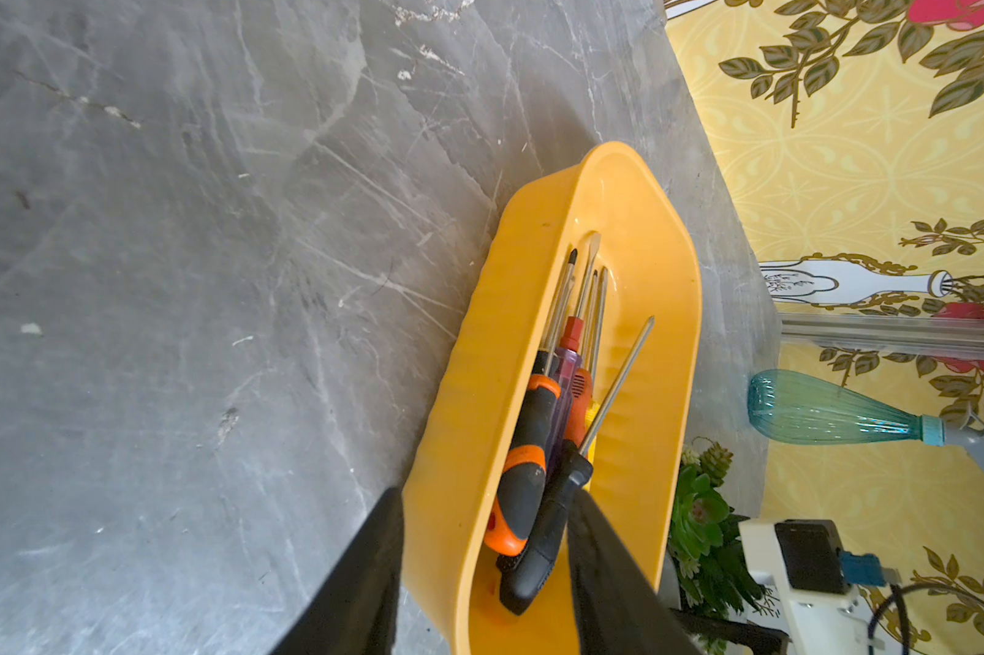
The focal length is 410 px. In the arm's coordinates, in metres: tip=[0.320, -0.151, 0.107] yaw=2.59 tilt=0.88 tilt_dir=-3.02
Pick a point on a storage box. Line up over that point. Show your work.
Storage box: at (486, 316)
Where the gripper would land: (309, 418)
Error right in the image ≈ 0.077 m
Error up in the image ≈ 0.037 m
Image right, in the arm's axes = (cos(yaw), sin(yaw)) = (cos(2.59), sin(2.59)) = (-0.852, 0.524)
Image up, in the arm's axes = (-sin(yaw), cos(yaw)) = (-0.524, -0.852)
Move = error right × image right + error up × image up = 0.077 × (-0.852, 0.524) + 0.037 × (-0.524, -0.852) = (-0.085, 0.009) m
Target = tip + move = (0.320, -0.151) + (-0.085, 0.009) = (0.235, -0.142) m
Distance to move = √((-0.085)² + 0.009²) = 0.085 m
Lined up to begin with (within 0.02 m)? 0.085 ≥ 0.02, so no
